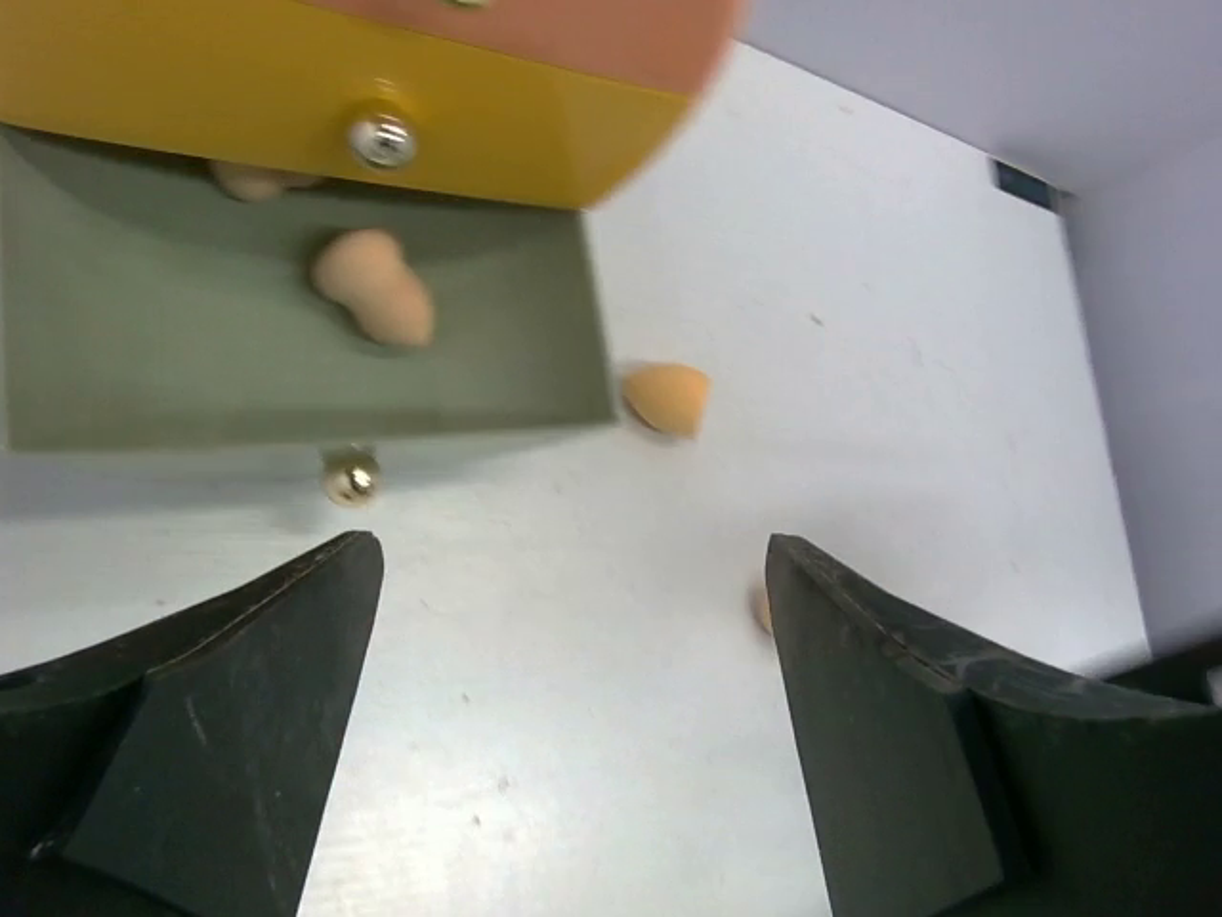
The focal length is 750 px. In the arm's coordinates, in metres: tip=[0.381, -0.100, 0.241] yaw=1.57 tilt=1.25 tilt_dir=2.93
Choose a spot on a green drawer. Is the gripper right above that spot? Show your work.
Green drawer: at (153, 371)
Going straight down, the gripper lands at: (324, 631)
Offset right in the picture ≈ -0.082 m
Offset up in the picture ≈ 0.094 m
Picture right, in the arm's axes = (cos(yaw), sin(yaw)) = (cos(1.57), sin(1.57)) = (0.001, 1.000)
Picture up, in the arm's axes = (-sin(yaw), cos(yaw)) = (-1.000, 0.001)
Move = offset right * picture right + offset up * picture up = -0.082 * (0.001, 1.000) + 0.094 * (-1.000, 0.001) = (-0.094, -0.082) m
Goal = tip + move = (0.381, -0.100) + (-0.094, -0.082) = (0.287, -0.182) m
Distance to move = sqrt((-0.094)^2 + (-0.082)^2) = 0.125 m
Lined up (within 0.02 m)? 0.125 >= 0.02, so no
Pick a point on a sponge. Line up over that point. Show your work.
Sponge: at (377, 285)
Going straight down, the gripper lands at: (324, 631)
Offset right in the picture ≈ -0.006 m (measured in the arm's xy plane; from this camera angle, the point appears right of the landing spot)
Offset up in the picture ≈ 0.142 m
Picture right, in the arm's axes = (cos(yaw), sin(yaw)) = (cos(1.57), sin(1.57)) = (0.001, 1.000)
Picture up, in the arm's axes = (-sin(yaw), cos(yaw)) = (-1.000, 0.001)
Move = offset right * picture right + offset up * picture up = -0.006 * (0.001, 1.000) + 0.142 * (-1.000, 0.001) = (-0.142, -0.006) m
Goal = tip + move = (0.381, -0.100) + (-0.142, -0.006) = (0.239, -0.106) m
Distance to move = sqrt((-0.142)^2 + (-0.006)^2) = 0.142 m
Lined up to begin with (within 0.02 m)? 0.142 >= 0.02, so no
